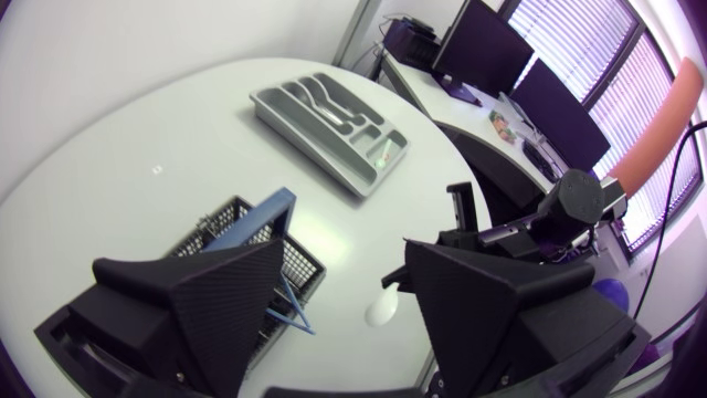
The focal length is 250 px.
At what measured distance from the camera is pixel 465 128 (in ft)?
3.325

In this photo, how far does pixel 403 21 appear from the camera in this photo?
1151 millimetres

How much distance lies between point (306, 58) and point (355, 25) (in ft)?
1.200

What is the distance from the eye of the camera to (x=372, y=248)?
464 millimetres

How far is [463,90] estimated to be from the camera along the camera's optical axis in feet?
4.461

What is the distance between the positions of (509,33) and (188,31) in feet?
4.704

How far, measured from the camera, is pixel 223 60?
0.687m

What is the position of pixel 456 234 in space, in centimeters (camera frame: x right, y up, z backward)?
(10.5, -5.1, -21.1)

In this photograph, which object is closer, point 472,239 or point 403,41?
point 472,239

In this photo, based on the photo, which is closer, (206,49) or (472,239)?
(472,239)

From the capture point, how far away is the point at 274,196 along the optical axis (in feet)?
0.691

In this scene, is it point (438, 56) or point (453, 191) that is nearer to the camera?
point (453, 191)

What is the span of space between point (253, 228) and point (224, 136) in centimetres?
39.6

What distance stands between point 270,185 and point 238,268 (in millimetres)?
419

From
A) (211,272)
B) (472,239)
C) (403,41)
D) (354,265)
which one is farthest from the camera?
(403,41)

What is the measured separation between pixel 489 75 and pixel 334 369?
149.6 cm

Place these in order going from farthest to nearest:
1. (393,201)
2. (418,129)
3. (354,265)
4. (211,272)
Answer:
1. (418,129)
2. (393,201)
3. (354,265)
4. (211,272)

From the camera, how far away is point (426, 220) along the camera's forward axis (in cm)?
56.3

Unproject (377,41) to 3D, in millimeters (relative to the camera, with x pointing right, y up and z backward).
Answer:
(221, 899, -1437)

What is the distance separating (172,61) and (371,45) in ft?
4.106

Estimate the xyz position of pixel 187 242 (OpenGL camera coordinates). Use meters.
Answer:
(-0.176, -0.071, -0.238)

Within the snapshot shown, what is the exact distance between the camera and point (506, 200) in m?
2.092

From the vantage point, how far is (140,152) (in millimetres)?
391
